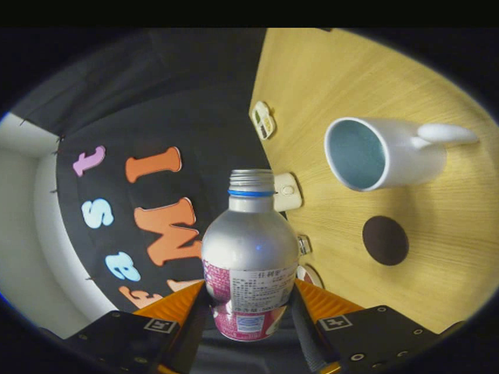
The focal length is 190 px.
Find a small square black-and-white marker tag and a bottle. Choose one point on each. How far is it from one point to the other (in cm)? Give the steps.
Small square black-and-white marker tag: pixel (335, 322), depth ≈ 7.0 cm
Bottle: pixel (250, 254), depth ≈ 9.9 cm
Difference across the image ≈ 5.3 cm
Depth difference = 9.9 − 7.0 = 2.9 cm
Distance = √(difference across the image² + depth difference²) = √(5.3² + 2.9²) = 6.0 cm
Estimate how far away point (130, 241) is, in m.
0.824
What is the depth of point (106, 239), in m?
0.813
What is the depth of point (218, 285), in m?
0.110
